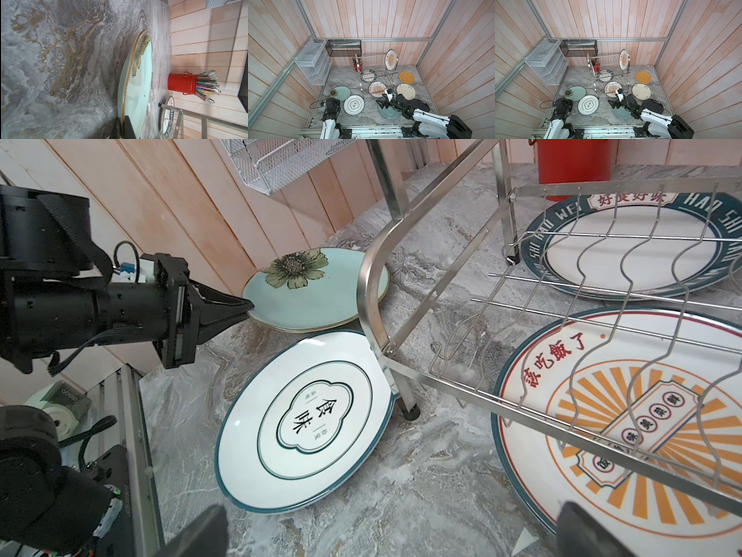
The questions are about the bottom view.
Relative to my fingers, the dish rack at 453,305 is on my right.
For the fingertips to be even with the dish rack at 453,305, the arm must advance 12.2 in.
